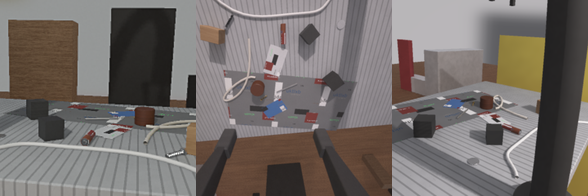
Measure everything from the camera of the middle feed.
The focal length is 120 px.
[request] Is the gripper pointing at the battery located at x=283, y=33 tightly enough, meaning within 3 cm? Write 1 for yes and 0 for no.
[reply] 0
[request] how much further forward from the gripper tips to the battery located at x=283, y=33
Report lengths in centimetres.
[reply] 28.7 cm or so.
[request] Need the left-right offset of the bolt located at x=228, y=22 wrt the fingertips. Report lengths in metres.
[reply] Approximately 0.122 m left.
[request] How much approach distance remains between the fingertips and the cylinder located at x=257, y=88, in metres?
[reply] About 0.264 m, forward only.
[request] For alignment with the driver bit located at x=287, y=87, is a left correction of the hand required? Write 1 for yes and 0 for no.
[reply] 0
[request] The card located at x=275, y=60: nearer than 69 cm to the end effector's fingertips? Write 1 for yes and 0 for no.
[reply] 1
